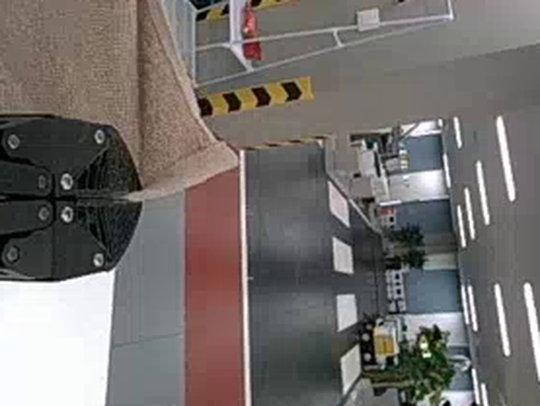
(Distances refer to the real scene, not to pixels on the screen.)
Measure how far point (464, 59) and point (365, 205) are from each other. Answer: 9.75 m
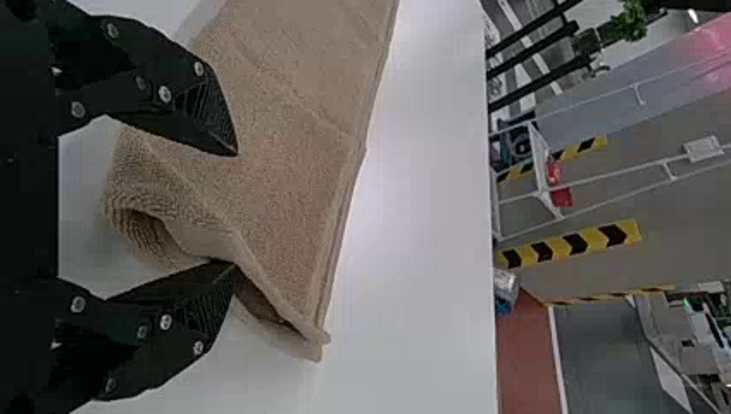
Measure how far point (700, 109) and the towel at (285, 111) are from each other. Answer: 2.49 m
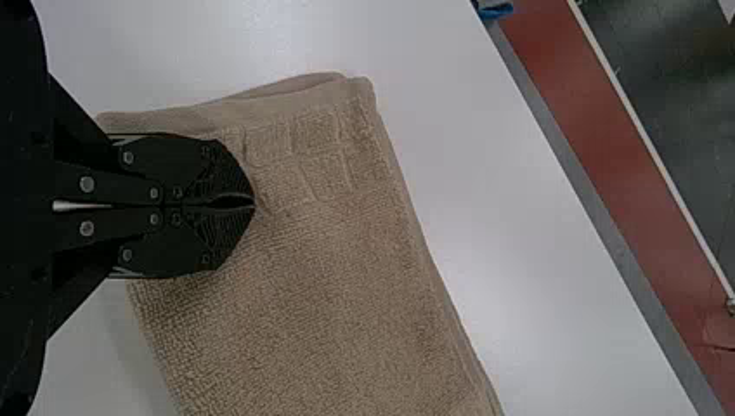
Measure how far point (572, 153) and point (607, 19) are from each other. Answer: 1.19 m
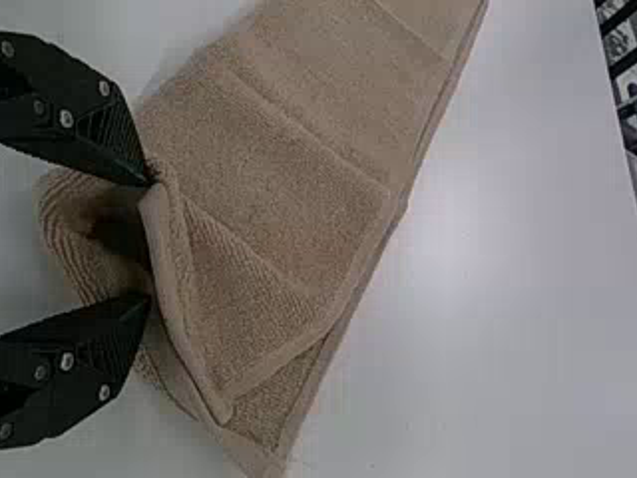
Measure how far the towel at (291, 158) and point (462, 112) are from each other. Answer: 0.21 m
